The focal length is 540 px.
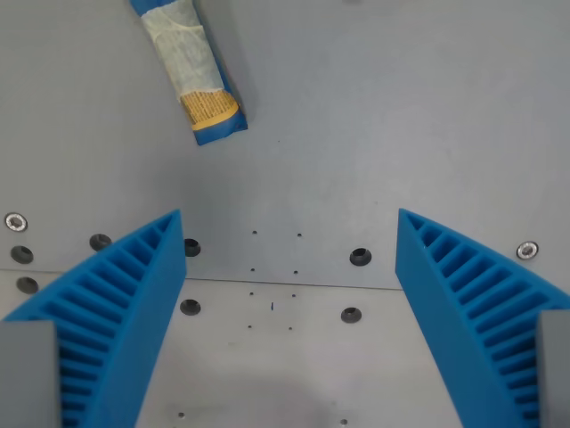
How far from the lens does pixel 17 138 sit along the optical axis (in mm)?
392

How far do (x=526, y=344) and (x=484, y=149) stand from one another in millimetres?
325

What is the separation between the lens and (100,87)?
37.5 centimetres

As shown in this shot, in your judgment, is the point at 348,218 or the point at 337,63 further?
the point at 348,218

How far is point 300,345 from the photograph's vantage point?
0.489 meters

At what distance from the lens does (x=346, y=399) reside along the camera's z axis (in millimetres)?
522

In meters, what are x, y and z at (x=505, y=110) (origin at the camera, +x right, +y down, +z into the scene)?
(0.155, -0.078, 0.385)

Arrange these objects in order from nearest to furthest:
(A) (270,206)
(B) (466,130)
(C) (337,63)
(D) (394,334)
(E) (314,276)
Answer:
(C) (337,63)
(B) (466,130)
(A) (270,206)
(E) (314,276)
(D) (394,334)

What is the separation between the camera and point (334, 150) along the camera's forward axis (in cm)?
39.8

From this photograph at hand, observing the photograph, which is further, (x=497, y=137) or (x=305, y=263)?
(x=305, y=263)

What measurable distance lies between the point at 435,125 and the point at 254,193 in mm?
144

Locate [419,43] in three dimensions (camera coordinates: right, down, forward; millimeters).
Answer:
(89, -118, 362)

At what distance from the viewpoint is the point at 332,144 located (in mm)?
396

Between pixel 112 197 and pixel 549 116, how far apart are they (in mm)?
328

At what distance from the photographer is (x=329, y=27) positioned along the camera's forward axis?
35.6 cm

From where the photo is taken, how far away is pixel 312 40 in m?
0.360

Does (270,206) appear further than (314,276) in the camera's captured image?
No

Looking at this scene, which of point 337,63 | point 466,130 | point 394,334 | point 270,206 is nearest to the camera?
point 337,63

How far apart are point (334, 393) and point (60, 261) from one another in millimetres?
277

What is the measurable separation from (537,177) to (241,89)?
0.233m

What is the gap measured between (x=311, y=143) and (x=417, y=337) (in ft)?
0.691

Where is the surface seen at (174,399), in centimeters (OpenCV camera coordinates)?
(-10.9, 17.3, 52.0)

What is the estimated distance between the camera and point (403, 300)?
0.466m
